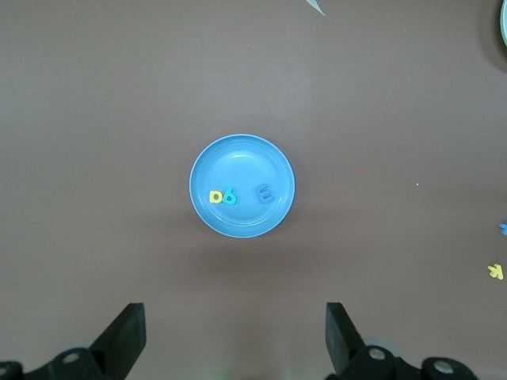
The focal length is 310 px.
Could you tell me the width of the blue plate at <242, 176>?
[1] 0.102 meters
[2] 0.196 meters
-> 2
